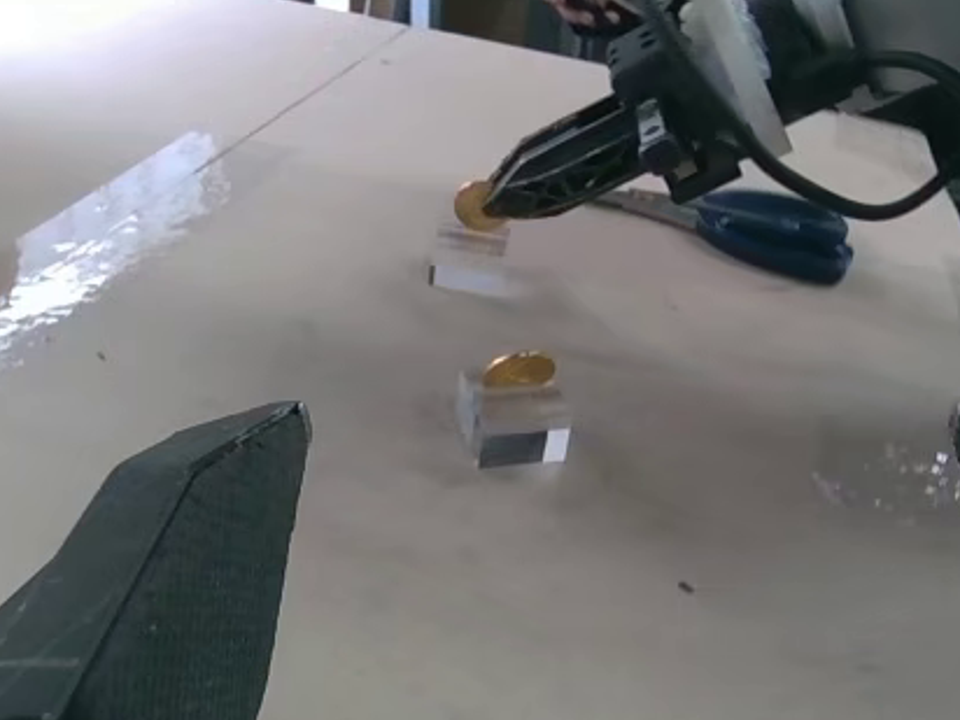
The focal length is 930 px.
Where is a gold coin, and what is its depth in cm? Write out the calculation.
Pixel: (513, 371)
Opposite edges: (485, 370), (555, 370)
Size in pixels = 555 - 485 = 70 px
Physical size ≈ 2.1 cm
Depth = focal length * physical size / size in pixels = 930 * 2.1 / 70 = 27.9 cm
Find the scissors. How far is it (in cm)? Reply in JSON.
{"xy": [784, 236], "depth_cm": 42.7}
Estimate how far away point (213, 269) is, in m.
0.352
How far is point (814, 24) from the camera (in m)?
0.301
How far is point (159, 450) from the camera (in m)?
0.082
